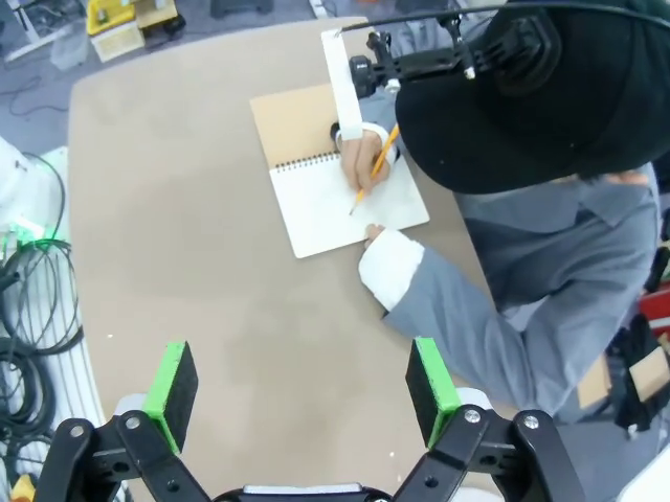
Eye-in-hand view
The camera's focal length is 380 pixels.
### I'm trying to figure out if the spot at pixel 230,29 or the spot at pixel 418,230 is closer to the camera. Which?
The spot at pixel 418,230.

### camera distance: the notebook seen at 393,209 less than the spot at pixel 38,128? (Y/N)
Y.

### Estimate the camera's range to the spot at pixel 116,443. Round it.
About 8 cm.

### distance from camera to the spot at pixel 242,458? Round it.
About 44 cm.

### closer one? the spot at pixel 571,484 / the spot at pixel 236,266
The spot at pixel 571,484.

